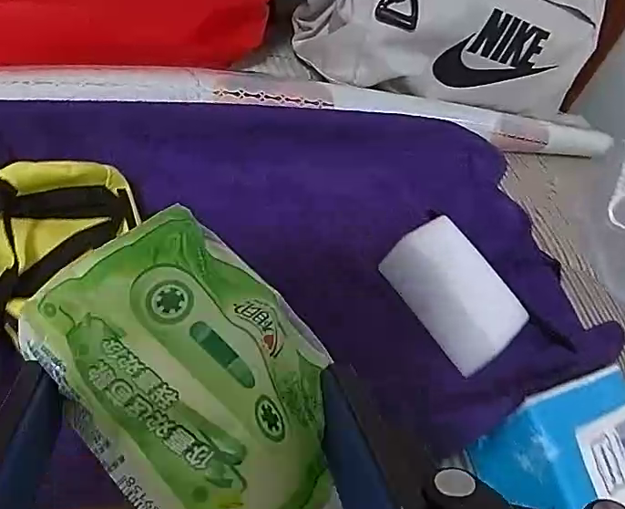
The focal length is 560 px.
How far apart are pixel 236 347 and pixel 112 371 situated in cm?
2.6

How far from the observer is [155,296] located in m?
0.112

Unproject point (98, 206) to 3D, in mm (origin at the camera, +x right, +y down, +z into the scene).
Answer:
(-98, -22, 244)

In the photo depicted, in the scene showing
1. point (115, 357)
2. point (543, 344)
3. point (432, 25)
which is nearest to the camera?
point (115, 357)

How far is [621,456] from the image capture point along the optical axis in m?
0.234

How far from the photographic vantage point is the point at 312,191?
33.7 cm

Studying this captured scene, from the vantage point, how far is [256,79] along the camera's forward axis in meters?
0.342

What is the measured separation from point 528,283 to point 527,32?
22.5cm

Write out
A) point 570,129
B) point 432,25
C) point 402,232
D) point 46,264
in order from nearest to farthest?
1. point 46,264
2. point 402,232
3. point 432,25
4. point 570,129

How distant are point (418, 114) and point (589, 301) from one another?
0.198 m

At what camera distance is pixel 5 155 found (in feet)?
0.798

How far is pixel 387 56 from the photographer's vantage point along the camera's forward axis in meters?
0.397

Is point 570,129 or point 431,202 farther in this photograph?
point 570,129

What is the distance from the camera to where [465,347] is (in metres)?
0.283

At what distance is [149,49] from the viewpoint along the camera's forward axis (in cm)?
34.7

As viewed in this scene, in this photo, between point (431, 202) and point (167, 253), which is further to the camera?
point (431, 202)

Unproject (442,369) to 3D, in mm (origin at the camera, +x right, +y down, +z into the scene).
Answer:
(71, 61, 291)

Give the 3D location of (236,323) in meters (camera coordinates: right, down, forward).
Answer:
(-0.016, 0.015, 0.117)

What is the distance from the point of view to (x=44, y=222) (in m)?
0.228

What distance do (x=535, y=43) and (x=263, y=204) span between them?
29.8cm

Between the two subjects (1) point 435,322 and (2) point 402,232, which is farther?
(2) point 402,232
